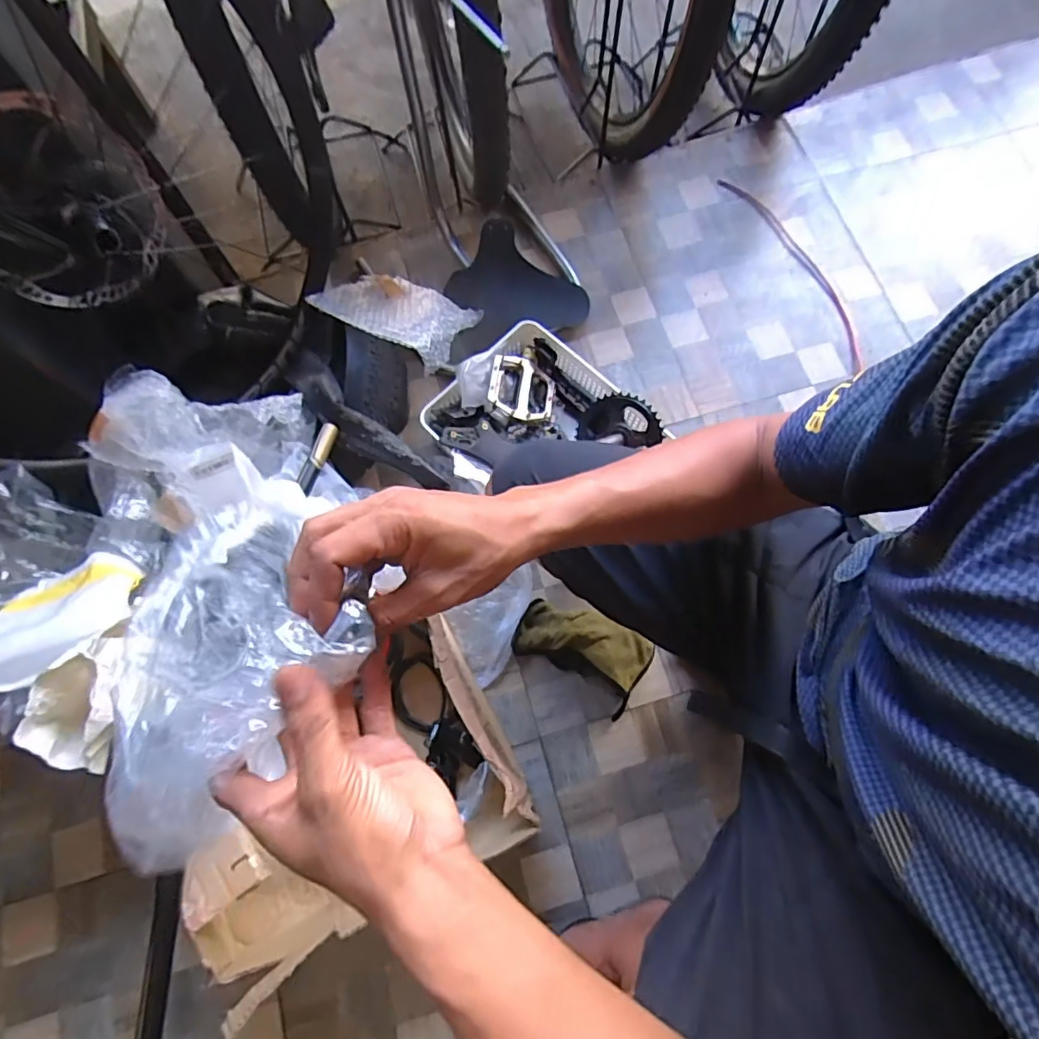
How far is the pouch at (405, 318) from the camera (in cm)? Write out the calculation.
Edges: (316, 293), (446, 366)
Actual size ≈ 23.3 cm
Apparent size = √((446 − 316)² + (366 − 293)²) = 149 px
Focal length ≈ 550 px
Depth = focal length × actual size ÷ apparent size = 550 × 23.3 ÷ 149 = 86.0 cm
